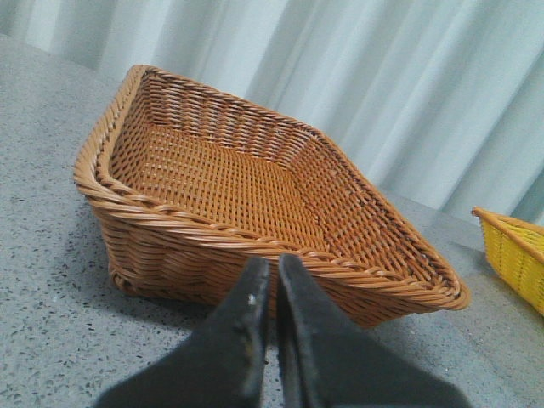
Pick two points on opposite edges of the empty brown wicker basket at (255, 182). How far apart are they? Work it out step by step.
True size ~ 23.0 cm
Edge pixels: (78, 155), (468, 302)
Apparent size = sqrt((468 - 78)**2 + (302 - 155)**2) = 417 px
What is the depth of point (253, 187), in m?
0.413
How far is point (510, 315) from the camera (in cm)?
43.8
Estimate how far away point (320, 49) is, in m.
0.663
